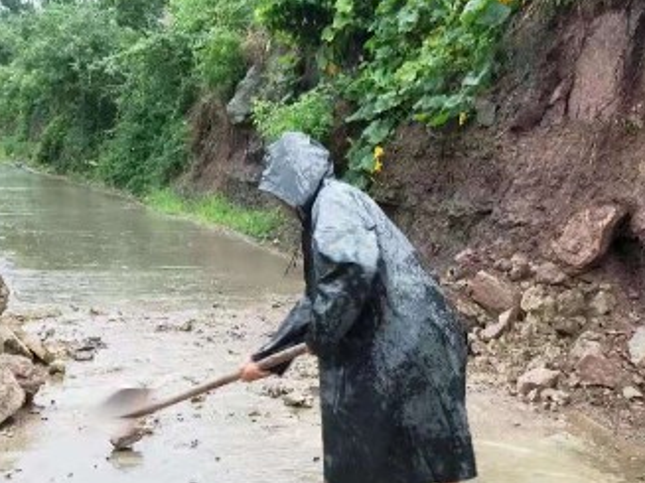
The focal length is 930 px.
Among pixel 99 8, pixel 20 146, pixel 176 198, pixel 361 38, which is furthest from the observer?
pixel 20 146

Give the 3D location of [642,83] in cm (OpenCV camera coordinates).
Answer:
(207, -102, 592)

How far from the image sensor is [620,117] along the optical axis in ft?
19.8

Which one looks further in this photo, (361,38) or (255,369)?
(361,38)

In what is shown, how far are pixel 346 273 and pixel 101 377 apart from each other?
292 cm

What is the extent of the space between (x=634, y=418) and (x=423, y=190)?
3663 millimetres

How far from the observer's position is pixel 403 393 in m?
3.21

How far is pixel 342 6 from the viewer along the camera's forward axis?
9877 mm

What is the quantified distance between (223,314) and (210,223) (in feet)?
19.1

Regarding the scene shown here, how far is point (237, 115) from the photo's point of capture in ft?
43.5

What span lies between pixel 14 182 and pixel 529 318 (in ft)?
52.8

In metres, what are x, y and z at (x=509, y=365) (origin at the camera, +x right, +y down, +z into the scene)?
(1.12, 0.74, 5.53)

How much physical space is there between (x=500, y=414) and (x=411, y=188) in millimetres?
3590

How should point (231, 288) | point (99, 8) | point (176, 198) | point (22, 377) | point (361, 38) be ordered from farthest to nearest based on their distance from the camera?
point (99, 8) → point (176, 198) → point (361, 38) → point (231, 288) → point (22, 377)

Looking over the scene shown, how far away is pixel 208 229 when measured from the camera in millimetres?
12365

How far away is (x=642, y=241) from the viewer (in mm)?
5472

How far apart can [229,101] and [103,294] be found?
7192 mm

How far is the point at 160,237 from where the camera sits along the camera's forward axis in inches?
451

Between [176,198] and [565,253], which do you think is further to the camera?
[176,198]

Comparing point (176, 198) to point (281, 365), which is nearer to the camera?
point (281, 365)

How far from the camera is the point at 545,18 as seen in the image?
6909mm

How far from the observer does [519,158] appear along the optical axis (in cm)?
691

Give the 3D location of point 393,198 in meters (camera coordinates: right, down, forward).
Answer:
(0.65, -0.40, 8.50)
